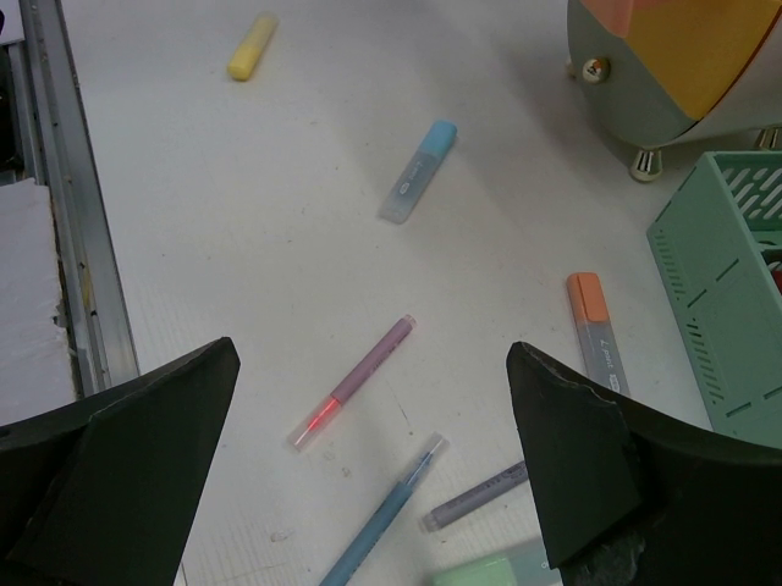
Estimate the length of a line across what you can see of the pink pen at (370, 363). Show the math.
Real size ~ 12.1 cm
Edges: (293, 445), (413, 319)
Size in the image = sqrt((413 - 293)**2 + (445 - 319)**2) = 174 px
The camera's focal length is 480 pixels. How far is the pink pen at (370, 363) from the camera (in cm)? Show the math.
Depth = focal length * real size / size in the image = 480 * 12.1 / 174 = 33.4 cm
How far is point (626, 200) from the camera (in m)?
0.415
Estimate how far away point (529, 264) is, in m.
0.382
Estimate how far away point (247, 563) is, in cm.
27.5
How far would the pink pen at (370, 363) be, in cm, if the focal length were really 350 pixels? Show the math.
Depth = focal length * real size / size in the image = 350 * 12.1 / 174 = 24.3 cm
